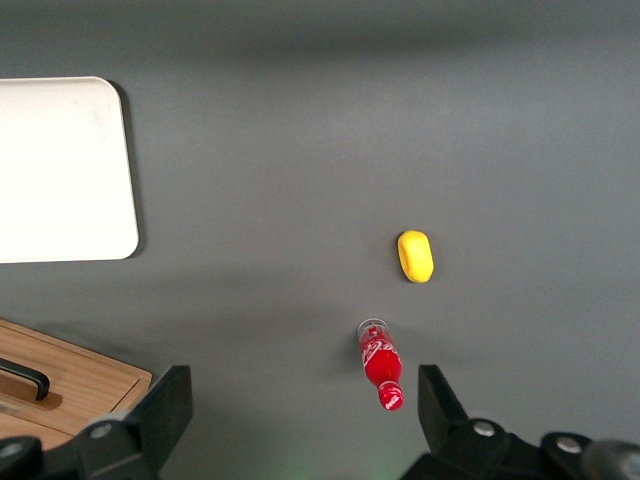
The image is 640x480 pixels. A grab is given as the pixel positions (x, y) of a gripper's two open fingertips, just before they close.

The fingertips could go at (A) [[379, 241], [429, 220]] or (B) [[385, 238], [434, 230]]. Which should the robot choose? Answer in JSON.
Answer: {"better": "B", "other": "slips"}

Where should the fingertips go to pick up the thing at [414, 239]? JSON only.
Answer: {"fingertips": [[393, 259], [433, 249]]}

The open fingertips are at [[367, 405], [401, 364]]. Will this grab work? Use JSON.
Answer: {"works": true}

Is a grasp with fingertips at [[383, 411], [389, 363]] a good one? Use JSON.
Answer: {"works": true}

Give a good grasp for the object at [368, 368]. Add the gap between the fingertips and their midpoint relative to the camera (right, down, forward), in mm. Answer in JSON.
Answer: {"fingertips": [[360, 387], [415, 381]], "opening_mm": 69, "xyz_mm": [79, 181, 480]}

